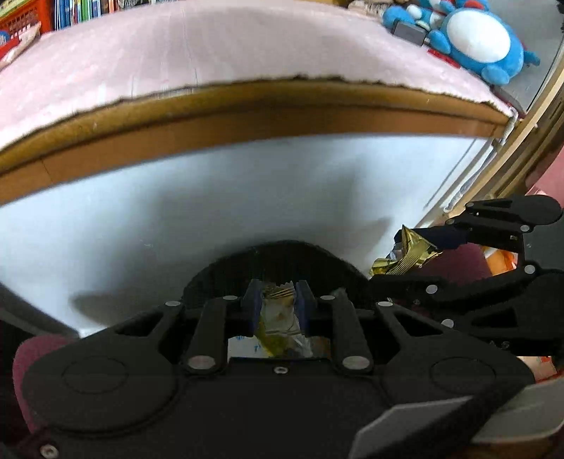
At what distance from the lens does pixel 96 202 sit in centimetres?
23.3

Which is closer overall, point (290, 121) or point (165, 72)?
point (165, 72)

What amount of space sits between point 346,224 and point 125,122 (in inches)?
16.09

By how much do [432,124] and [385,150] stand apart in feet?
0.26

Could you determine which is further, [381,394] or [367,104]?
[367,104]

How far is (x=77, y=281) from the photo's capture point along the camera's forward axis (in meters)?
0.33

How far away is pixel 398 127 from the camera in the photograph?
0.883ft

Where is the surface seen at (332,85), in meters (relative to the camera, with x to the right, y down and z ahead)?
(0.041, -0.107, 0.183)

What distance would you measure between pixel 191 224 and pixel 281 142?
0.15 metres

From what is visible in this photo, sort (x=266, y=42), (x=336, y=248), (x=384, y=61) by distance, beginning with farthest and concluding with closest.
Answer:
1. (x=336, y=248)
2. (x=384, y=61)
3. (x=266, y=42)

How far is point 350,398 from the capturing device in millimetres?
46

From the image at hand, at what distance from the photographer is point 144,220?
286mm

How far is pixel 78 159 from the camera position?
0.545 ft

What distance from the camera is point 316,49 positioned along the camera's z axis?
0.21 meters

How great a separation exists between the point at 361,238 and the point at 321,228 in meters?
0.15

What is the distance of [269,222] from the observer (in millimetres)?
384

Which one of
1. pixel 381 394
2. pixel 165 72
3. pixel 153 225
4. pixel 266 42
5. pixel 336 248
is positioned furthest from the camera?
pixel 336 248

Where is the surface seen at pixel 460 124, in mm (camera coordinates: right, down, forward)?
(259, -141, 294)

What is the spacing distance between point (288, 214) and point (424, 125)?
0.23 m

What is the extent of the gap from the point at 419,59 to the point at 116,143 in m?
0.39

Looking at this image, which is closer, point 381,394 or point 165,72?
point 381,394

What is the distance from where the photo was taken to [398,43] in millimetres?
338

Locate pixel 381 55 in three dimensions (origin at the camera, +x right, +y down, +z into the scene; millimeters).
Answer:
(118, -194, 246)
